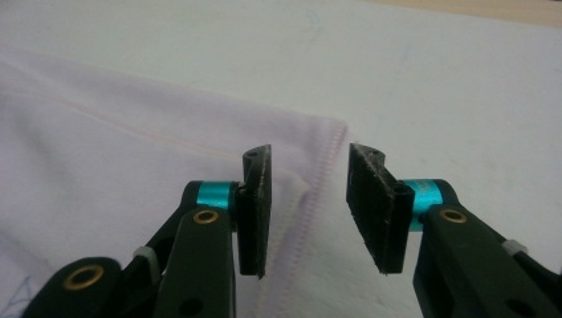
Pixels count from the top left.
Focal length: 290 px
nearer item, the spot at (76, 259) vs the spot at (200, 32): the spot at (76, 259)
proximity winner the spot at (302, 221) vs the spot at (541, 98): the spot at (302, 221)
the spot at (21, 245) depth: 15.8 centimetres
